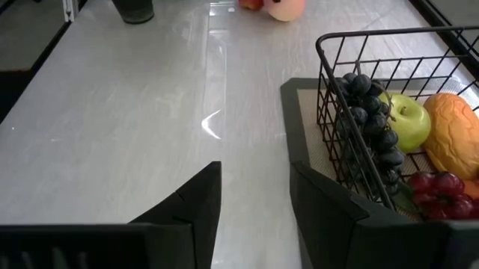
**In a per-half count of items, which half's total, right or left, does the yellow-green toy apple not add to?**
left

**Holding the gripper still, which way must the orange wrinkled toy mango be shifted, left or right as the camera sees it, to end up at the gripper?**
left

